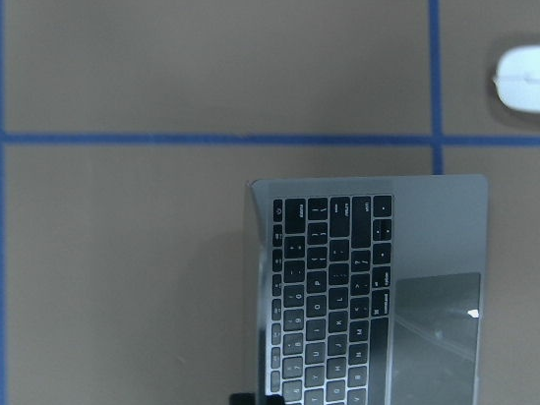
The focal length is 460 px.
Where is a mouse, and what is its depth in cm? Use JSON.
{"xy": [516, 79], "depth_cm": 40.5}
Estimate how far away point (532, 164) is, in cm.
41.9
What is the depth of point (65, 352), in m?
0.400
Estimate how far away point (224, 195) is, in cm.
41.0
